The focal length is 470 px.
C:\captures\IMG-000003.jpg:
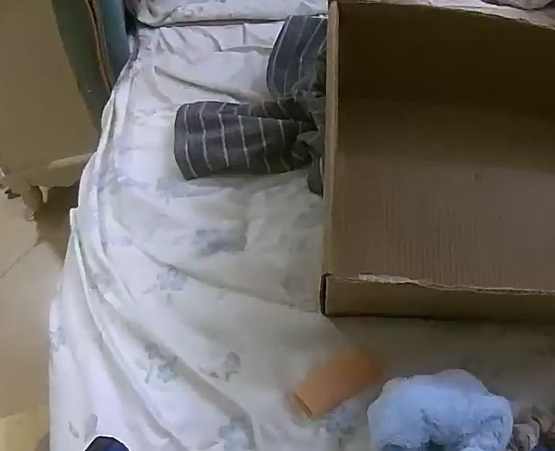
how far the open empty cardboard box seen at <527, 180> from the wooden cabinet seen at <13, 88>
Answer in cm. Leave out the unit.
88.1
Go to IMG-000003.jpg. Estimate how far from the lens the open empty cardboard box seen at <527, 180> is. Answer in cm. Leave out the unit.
32.7
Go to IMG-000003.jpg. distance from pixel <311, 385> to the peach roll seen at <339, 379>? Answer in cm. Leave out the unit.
1.7
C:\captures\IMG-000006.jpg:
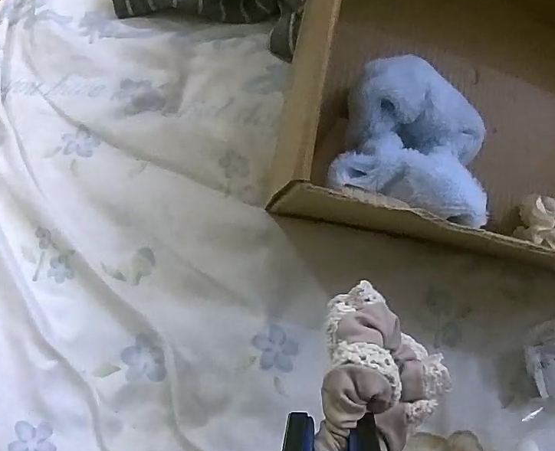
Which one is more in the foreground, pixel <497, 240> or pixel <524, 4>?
pixel <497, 240>
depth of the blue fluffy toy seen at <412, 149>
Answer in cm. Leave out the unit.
19.9
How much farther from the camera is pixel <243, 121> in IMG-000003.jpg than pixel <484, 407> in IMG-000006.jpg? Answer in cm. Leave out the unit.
18.8
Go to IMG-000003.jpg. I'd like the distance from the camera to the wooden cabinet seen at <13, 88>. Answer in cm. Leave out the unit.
79.6
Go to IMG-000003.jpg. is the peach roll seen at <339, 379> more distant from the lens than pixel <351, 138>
nope
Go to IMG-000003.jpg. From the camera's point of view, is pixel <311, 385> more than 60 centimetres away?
nope
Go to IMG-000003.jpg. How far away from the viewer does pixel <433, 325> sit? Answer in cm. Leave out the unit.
28.3
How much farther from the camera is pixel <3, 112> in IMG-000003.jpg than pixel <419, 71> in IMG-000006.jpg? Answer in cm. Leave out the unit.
64.4
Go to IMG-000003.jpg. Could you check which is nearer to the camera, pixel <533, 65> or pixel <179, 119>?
pixel <533, 65>
